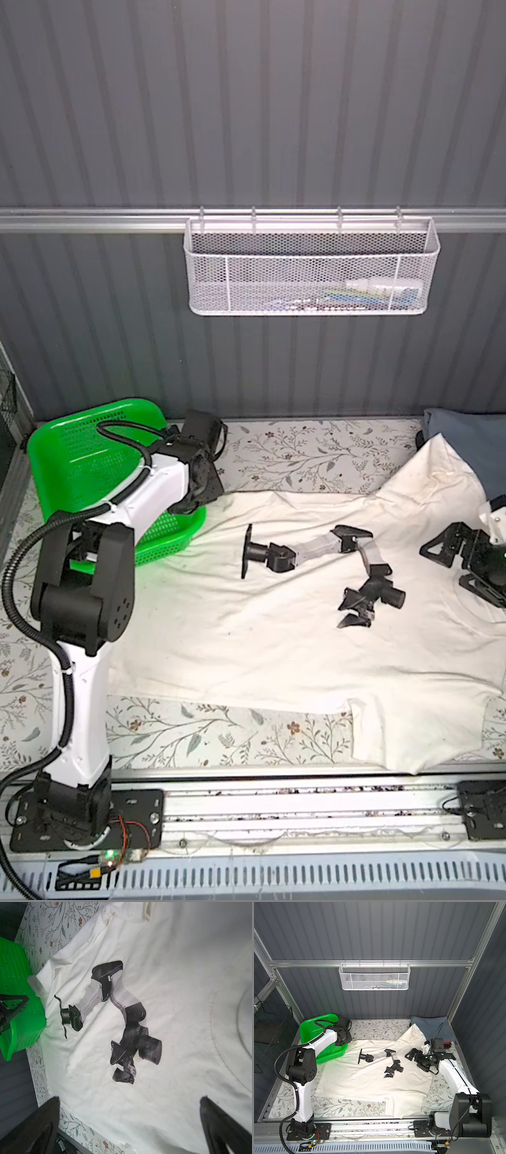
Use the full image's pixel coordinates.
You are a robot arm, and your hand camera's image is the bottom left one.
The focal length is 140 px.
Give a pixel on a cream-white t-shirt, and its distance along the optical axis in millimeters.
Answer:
(175, 978), 173 millimeters

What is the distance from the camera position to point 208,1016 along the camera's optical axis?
155mm

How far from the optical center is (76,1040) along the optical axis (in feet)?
1.174

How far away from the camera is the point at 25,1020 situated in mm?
410

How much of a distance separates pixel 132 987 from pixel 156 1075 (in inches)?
5.20

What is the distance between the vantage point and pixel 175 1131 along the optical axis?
0.208 metres

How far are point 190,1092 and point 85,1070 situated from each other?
0.251 m

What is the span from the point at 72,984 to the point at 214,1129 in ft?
1.101

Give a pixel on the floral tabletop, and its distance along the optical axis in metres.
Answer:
(38, 945), 0.423 metres

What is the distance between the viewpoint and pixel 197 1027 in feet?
0.543

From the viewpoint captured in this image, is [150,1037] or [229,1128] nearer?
[229,1128]

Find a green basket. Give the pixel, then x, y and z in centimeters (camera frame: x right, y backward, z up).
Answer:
(7, 967), at (-34.7, -42.2, 16.7)

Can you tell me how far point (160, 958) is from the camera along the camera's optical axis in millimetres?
181

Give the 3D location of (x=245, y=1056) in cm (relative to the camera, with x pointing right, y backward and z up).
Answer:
(12.1, -13.9, -2.6)

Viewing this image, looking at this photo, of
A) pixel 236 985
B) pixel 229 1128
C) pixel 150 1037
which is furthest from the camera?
pixel 150 1037

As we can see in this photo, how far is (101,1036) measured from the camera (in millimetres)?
288

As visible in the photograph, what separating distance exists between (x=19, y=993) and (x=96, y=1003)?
297 millimetres

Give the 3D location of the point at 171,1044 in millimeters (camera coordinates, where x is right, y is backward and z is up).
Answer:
(62, -191, -20)

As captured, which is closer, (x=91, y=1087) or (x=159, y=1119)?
(x=159, y=1119)
